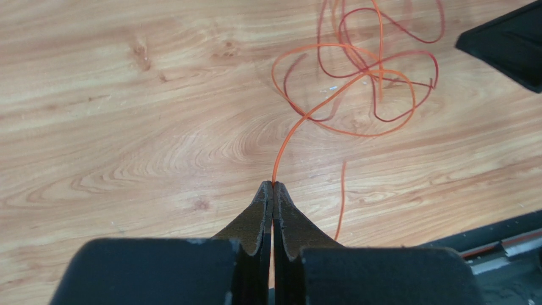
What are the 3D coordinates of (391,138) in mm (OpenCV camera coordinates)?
(139, -20, 329)

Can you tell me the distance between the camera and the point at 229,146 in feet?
0.995

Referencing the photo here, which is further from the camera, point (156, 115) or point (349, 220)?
point (349, 220)

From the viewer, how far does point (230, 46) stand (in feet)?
0.973

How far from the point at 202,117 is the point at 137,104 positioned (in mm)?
68

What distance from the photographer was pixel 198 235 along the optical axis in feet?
1.000

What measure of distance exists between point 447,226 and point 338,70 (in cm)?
24.1

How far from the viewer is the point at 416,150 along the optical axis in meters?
0.334

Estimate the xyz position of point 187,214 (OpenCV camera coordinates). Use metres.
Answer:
(-0.096, 0.066, 0.302)

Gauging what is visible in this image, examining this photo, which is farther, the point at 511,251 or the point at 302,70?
the point at 511,251

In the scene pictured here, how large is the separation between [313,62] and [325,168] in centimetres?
12.1

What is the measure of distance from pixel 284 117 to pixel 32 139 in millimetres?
260

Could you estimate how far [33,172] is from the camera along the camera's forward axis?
0.278 metres

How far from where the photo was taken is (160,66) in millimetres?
288

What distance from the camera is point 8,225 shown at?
27.8 cm

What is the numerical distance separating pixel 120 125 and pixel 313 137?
0.209m

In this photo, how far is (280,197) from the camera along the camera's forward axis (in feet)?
0.386

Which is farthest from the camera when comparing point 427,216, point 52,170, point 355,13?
point 427,216

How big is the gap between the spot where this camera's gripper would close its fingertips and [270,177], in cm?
16.3

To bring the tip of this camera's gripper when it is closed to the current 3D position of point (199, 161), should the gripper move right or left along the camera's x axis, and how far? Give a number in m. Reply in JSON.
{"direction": "left", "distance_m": 0.081}

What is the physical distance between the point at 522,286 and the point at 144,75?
0.538m

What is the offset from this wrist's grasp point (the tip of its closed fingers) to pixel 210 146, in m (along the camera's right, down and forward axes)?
(-0.070, -0.028, 0.151)

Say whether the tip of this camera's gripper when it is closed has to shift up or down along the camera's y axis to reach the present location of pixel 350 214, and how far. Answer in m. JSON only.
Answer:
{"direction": "down", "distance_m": 0.052}

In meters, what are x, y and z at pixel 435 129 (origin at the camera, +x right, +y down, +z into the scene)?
(0.197, -0.032, 0.336)

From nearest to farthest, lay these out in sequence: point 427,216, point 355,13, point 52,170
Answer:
point 52,170, point 355,13, point 427,216

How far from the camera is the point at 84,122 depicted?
0.924ft

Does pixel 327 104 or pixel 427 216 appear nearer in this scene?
pixel 327 104
